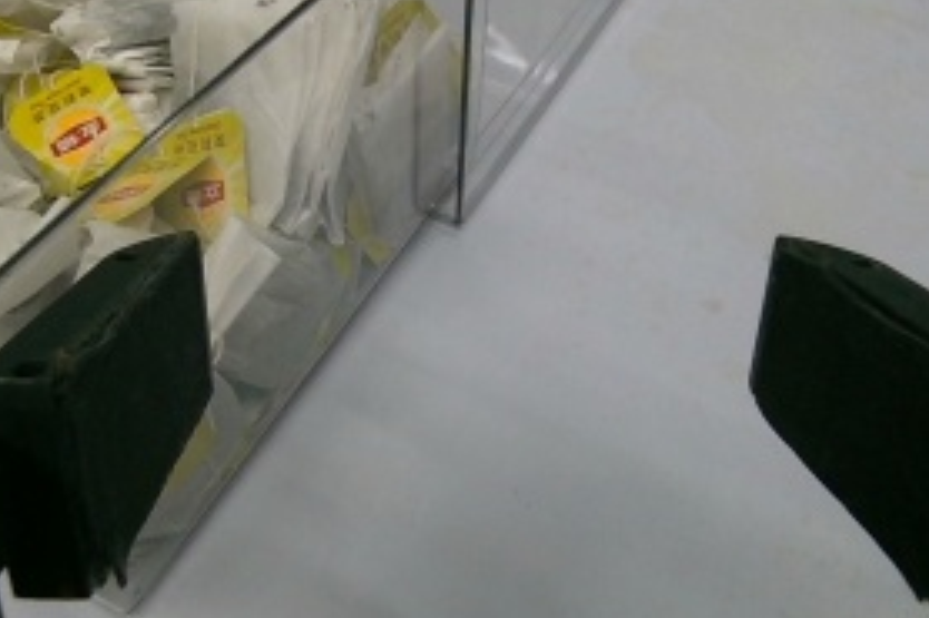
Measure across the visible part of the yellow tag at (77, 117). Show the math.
Real span ≈ 2.6 cm
Endpoints: (27, 148), (116, 94)
Span in pixels = √((116 − 27)² + (148 − 94)²) = 104 px
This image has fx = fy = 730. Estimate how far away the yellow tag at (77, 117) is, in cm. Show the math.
Depth = focal length × real span / span in pixels = 730 × 2.6 / 104 = 18.2 cm
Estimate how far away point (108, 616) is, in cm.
15.8
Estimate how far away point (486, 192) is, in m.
0.236
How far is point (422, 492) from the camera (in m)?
0.174
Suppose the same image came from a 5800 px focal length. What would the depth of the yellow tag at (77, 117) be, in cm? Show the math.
Depth = focal length × real span / span in pixels = 5800 × 2.6 / 104 = 145.0 cm
